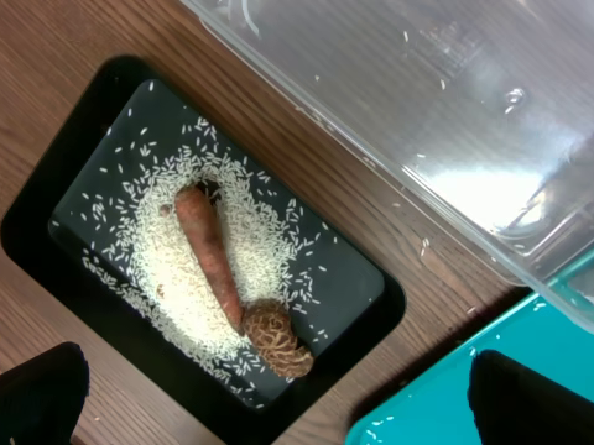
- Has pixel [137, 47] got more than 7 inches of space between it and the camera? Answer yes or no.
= Yes
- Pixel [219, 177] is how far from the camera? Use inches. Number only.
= 12.2
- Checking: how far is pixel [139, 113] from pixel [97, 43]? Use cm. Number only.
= 6.2
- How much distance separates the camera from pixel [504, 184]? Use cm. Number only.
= 29.0
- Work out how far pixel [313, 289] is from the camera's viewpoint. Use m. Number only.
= 0.320
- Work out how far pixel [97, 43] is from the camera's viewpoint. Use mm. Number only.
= 302
